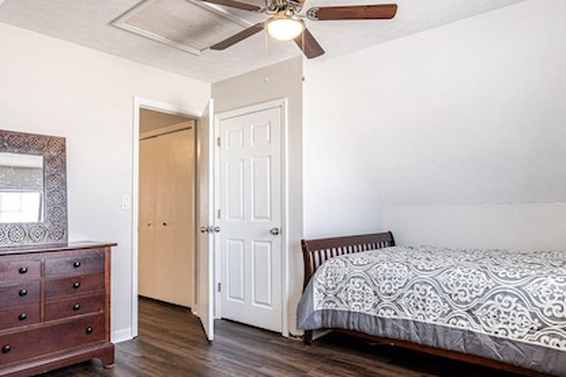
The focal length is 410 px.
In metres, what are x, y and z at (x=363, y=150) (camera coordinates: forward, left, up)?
(4.34, -0.82, 0.38)

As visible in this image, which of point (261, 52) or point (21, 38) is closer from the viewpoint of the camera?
point (21, 38)

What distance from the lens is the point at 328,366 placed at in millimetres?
2846

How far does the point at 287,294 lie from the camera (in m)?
3.57

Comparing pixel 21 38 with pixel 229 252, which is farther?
pixel 229 252

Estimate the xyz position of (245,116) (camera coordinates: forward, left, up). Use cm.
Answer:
(399, 37, 68)

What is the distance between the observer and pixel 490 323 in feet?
8.11

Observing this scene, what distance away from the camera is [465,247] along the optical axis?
4.40 meters

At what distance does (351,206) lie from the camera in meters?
4.28

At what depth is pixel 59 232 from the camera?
9.77ft

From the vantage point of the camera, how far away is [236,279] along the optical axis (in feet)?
13.1

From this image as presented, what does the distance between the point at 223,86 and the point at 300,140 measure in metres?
1.13

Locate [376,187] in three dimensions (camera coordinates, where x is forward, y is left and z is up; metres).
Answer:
(4.73, -1.03, 0.00)

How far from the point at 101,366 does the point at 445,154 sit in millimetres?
3434

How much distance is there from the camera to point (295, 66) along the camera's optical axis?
3.64 m

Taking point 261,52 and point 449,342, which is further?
point 261,52

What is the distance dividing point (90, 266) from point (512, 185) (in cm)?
371

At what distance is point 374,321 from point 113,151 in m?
2.50

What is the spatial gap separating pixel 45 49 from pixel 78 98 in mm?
397

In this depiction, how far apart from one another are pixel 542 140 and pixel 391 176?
1.39 meters

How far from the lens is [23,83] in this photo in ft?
9.66

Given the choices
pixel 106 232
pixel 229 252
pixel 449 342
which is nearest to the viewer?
pixel 449 342

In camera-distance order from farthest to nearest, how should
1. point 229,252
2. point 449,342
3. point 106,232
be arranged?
point 229,252 > point 106,232 > point 449,342
